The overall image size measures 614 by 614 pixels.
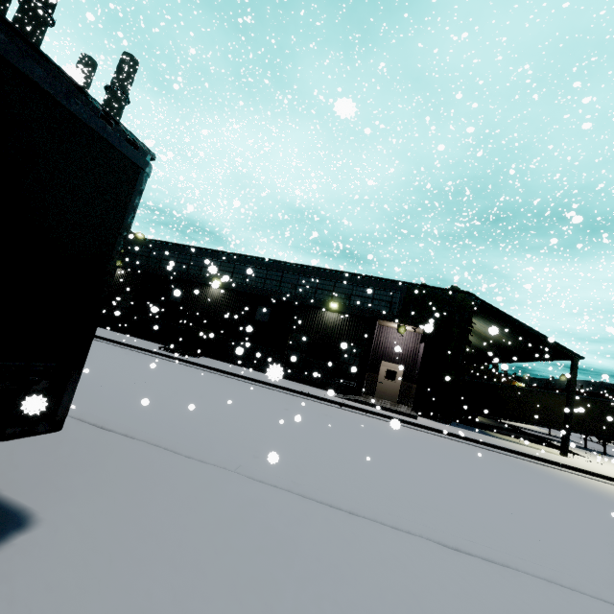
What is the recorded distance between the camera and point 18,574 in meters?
2.29

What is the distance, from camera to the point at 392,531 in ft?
13.9

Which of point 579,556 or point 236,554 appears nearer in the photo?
point 236,554

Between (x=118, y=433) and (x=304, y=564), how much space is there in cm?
384

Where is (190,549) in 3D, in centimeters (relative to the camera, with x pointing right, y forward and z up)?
(-112, 296, -234)

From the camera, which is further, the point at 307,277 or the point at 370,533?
the point at 307,277

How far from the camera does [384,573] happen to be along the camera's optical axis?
3.31 meters

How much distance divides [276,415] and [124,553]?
8.04m

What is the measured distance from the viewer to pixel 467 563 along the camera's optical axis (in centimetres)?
389

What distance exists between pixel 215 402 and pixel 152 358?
27.9ft

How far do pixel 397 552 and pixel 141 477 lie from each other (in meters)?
3.39

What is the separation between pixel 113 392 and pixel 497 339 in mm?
23865

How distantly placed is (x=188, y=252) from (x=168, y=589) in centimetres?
2405

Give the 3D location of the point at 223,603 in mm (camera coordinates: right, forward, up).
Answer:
(-675, 2467, -2386)

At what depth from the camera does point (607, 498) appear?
1049cm

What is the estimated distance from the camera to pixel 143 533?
9.91 ft

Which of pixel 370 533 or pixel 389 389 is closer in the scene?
pixel 370 533

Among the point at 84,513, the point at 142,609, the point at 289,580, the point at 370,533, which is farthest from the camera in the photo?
the point at 370,533

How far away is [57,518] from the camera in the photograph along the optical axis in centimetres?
294

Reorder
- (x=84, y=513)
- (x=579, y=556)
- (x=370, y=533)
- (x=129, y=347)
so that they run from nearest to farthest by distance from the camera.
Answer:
1. (x=84, y=513)
2. (x=370, y=533)
3. (x=579, y=556)
4. (x=129, y=347)

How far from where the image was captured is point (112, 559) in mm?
2617

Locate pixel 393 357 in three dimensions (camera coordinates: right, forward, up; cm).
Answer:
(594, 2100, -345)

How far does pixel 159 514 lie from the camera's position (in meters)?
3.36
